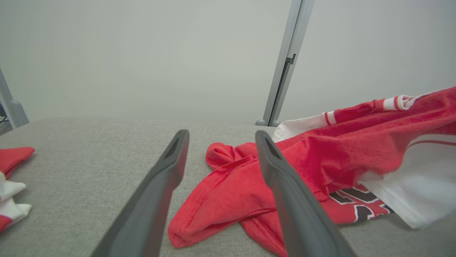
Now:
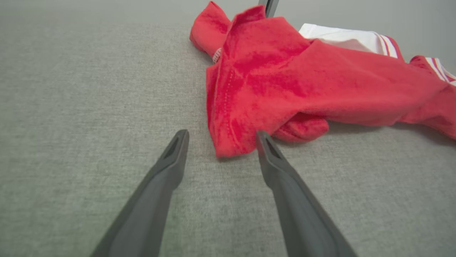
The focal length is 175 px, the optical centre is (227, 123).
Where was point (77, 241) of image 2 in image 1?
out of view
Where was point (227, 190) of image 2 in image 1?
out of view
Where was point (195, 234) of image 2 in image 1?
out of view
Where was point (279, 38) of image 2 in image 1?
hidden
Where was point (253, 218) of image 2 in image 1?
out of view
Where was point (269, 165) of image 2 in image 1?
on the gripper
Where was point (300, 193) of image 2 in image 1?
on the gripper
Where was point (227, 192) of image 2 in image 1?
out of view
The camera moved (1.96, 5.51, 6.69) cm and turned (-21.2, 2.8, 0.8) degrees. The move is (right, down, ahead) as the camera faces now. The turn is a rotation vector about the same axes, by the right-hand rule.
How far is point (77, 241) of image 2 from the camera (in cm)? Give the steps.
Same point in image 1: out of view, so can't triangulate
Estimated depth ≈ 8.0 cm
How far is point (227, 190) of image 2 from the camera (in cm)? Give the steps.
Same point in image 1: out of view, so can't triangulate
Estimated depth ≈ 10.4 cm
